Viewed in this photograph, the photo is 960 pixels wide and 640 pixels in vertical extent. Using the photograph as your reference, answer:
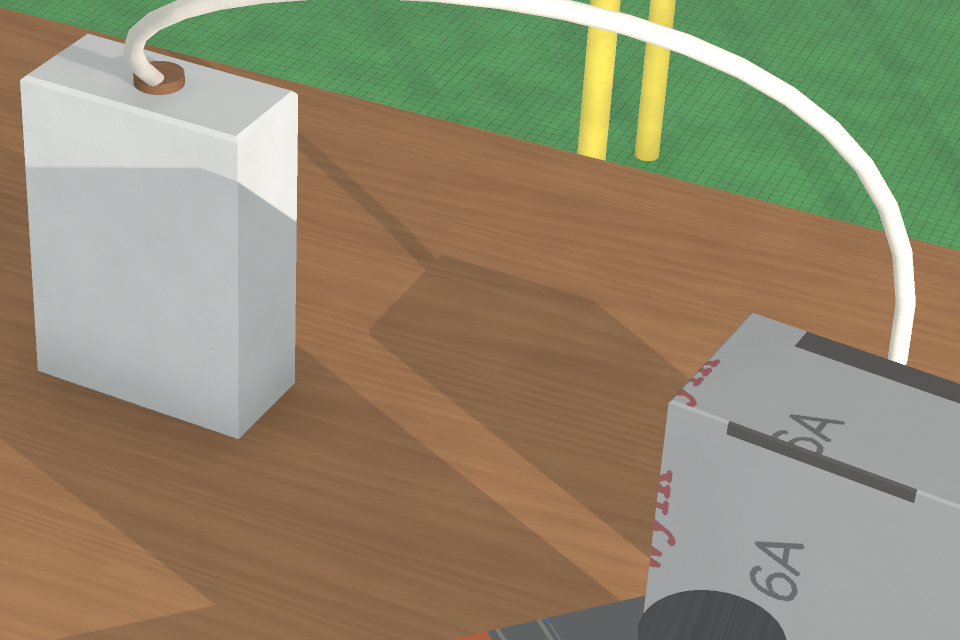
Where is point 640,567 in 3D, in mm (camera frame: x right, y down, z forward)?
(67, 103, 974)

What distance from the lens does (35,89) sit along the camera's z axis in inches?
38.73

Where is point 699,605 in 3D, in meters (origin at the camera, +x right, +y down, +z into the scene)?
(0.045, 0.058, 0.473)

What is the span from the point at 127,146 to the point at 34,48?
1.269 ft

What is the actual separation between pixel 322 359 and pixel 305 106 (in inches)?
9.83

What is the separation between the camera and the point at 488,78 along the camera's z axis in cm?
284.4

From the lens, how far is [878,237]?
1.211m

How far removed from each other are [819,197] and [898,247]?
178.1cm

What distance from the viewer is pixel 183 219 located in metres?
0.982

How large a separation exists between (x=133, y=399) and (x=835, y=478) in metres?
0.452

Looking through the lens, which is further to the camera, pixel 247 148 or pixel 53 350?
pixel 53 350

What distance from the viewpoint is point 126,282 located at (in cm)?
101.5

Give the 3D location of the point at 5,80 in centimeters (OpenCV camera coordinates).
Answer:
(-26.6, -13.4, 130.4)

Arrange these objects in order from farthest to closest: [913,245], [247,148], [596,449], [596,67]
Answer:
1. [596,67]
2. [913,245]
3. [596,449]
4. [247,148]

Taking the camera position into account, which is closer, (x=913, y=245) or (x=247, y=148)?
(x=247, y=148)

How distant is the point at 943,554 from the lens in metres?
0.671

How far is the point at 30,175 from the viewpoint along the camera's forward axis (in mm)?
1009

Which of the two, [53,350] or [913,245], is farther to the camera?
[913,245]

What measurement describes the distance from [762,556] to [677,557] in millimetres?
30

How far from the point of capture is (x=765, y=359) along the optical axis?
2.357 feet

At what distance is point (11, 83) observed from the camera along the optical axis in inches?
51.24

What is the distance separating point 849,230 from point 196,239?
15.30 inches

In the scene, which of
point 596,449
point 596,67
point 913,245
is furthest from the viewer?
point 596,67
